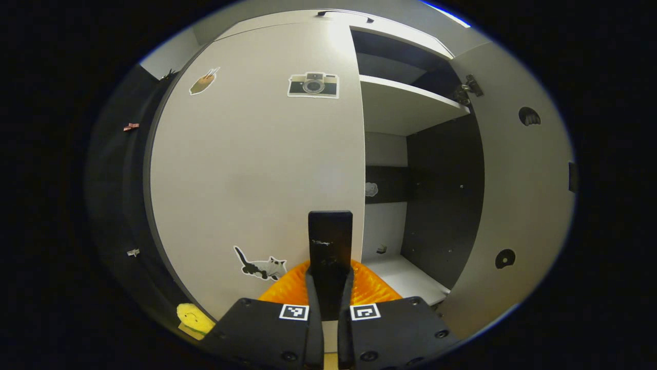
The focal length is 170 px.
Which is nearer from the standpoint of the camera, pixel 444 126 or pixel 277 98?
pixel 277 98

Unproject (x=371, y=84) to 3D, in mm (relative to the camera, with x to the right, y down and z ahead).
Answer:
(63, -167, 185)

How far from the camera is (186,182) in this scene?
122 millimetres

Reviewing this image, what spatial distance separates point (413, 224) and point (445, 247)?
0.477 feet

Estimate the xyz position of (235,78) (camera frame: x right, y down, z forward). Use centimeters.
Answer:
(-10.1, -13.6, 12.1)

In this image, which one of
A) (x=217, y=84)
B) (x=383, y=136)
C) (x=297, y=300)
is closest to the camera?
(x=297, y=300)

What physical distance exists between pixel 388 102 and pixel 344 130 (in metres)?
0.173

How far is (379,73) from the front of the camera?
31.4cm

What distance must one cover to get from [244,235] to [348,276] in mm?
101

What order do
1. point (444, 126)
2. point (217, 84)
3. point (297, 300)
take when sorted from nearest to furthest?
1. point (297, 300)
2. point (217, 84)
3. point (444, 126)

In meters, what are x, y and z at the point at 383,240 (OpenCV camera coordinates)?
(0.178, 0.190, 0.476)

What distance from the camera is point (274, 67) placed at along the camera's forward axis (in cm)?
12.6

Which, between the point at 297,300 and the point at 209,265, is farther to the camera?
the point at 209,265

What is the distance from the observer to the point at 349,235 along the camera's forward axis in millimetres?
110

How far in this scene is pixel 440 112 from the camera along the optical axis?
0.231 metres

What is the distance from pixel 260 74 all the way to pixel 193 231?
0.664ft

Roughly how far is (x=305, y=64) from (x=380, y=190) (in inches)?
15.60

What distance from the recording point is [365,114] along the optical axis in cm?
30.4

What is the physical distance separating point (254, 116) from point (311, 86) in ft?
0.212

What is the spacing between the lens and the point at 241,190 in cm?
13.2

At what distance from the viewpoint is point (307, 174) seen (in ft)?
0.455

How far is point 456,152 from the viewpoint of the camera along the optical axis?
0.833 ft
